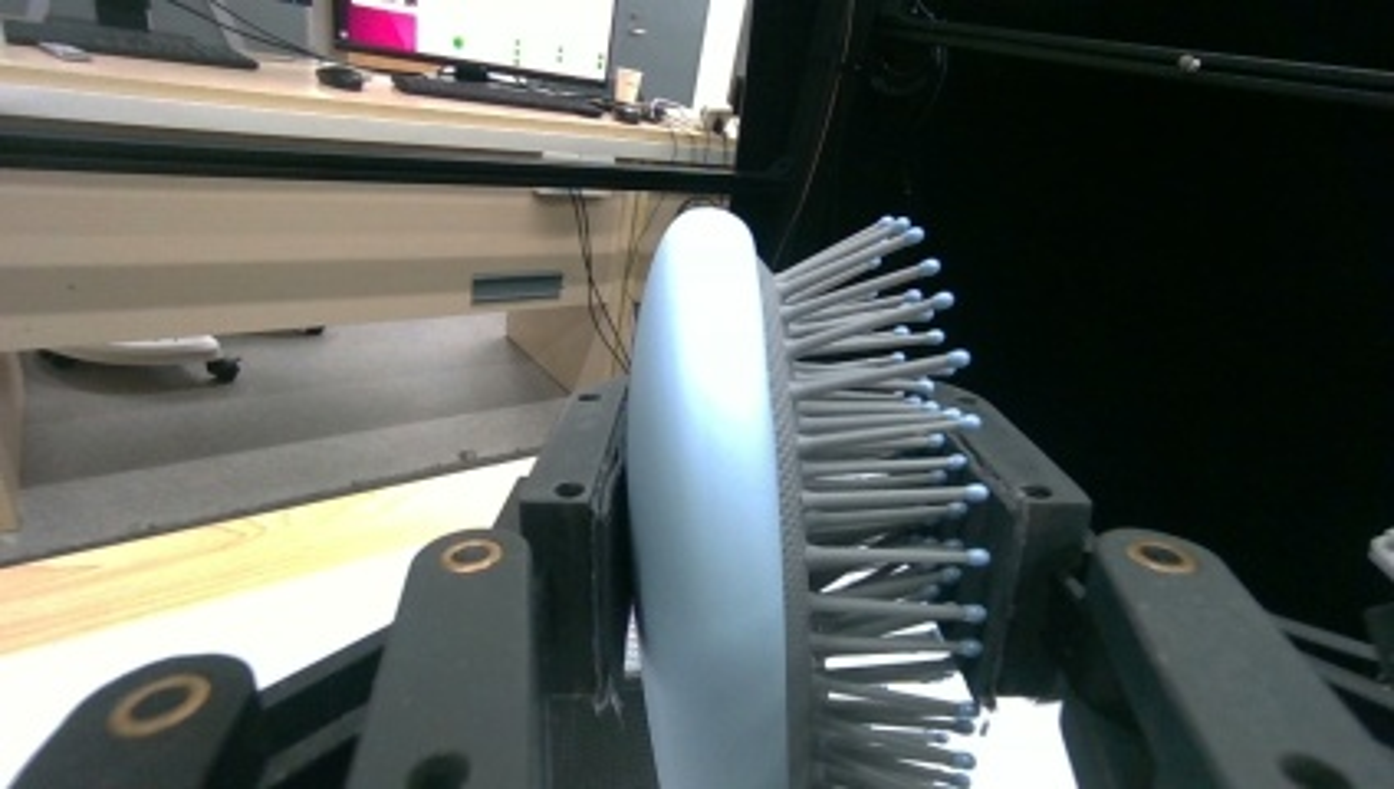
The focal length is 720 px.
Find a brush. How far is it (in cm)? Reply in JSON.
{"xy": [757, 567], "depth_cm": 7.3}
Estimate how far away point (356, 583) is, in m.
0.398
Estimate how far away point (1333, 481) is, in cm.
97.7
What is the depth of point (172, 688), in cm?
5.5
